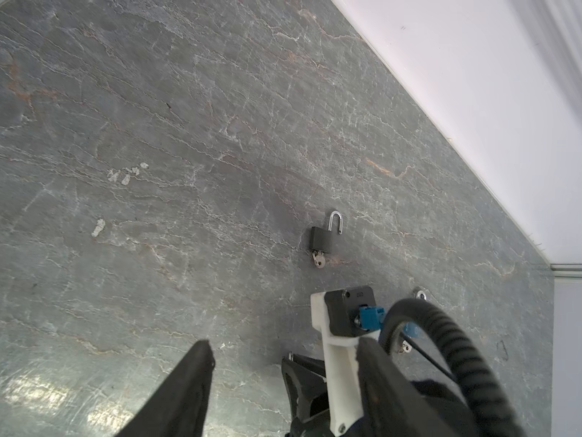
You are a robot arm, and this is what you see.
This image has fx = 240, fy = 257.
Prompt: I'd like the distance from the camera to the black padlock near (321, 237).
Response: approximately 32.6 centimetres

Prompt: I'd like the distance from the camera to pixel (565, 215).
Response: approximately 61.3 centimetres

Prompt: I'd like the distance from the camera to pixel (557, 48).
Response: approximately 39.2 centimetres

